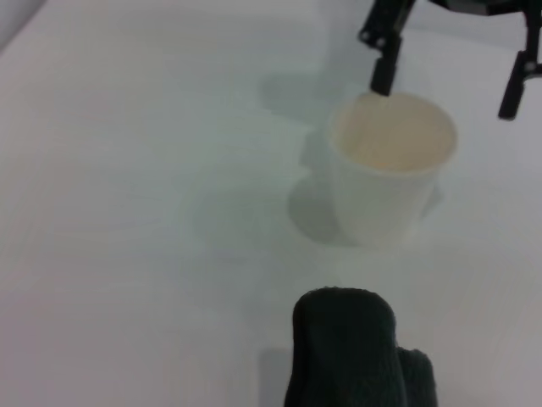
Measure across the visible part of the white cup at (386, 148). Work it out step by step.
Actual size ≈ 9.7 cm
Opposite edges: (344, 233), (413, 96)
Size in the image = √((413 - 344)² + (233 - 96)²) = 153 px
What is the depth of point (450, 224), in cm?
34.8
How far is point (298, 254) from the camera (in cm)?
33.2
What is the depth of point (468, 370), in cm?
28.3
